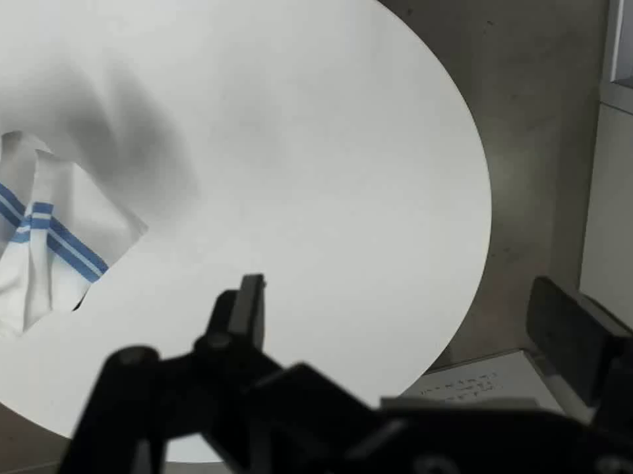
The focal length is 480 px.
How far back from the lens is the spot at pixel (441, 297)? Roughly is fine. 83 cm
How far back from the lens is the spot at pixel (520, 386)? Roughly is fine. 174 cm
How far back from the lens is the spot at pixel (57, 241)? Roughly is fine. 45 cm
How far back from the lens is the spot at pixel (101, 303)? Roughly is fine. 76 cm
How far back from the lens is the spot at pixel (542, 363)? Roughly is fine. 184 cm
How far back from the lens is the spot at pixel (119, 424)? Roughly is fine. 9 cm
